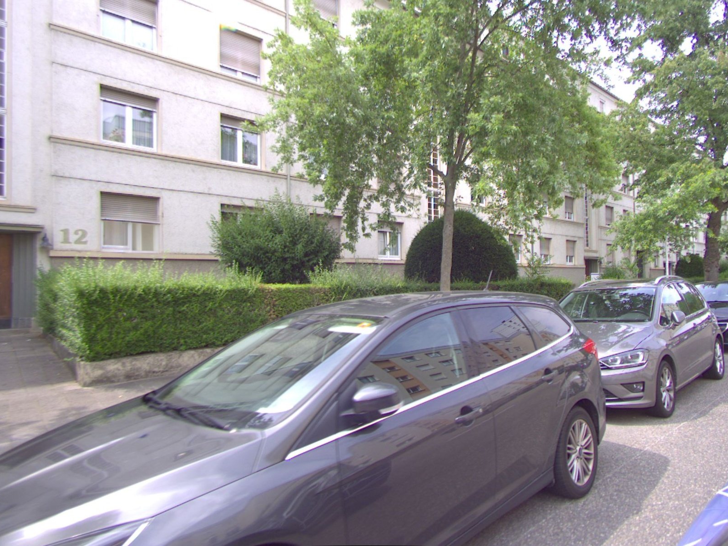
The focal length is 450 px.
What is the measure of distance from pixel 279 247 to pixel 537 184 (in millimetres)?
5957

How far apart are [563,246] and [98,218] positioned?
89.8ft

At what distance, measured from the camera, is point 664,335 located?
5240mm

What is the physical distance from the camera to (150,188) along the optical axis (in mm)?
13942

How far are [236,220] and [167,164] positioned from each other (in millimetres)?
4426

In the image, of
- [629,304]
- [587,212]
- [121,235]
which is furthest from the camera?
[587,212]

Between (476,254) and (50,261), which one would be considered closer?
(50,261)

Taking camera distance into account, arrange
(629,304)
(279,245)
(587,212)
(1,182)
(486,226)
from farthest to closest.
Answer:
(587,212), (486,226), (1,182), (279,245), (629,304)

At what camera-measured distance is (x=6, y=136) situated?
39.7 ft

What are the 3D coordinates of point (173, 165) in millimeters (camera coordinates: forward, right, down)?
(14385, -6040, -3279)

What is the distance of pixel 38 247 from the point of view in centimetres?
1222

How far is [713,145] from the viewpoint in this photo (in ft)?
83.0

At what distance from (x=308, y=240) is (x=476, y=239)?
244 inches

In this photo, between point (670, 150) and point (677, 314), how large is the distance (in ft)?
77.5

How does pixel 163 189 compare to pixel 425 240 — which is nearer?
pixel 163 189

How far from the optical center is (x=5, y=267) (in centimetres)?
1216

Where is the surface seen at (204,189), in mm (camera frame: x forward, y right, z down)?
(14990, -5273, -2684)

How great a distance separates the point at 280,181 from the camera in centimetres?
1683

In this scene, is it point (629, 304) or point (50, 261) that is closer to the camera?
point (629, 304)

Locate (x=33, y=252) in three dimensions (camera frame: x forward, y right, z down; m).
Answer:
(12.18, -8.82, -0.53)

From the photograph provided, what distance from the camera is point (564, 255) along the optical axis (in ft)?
100

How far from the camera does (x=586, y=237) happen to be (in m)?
33.0

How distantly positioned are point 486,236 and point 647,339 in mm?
10184
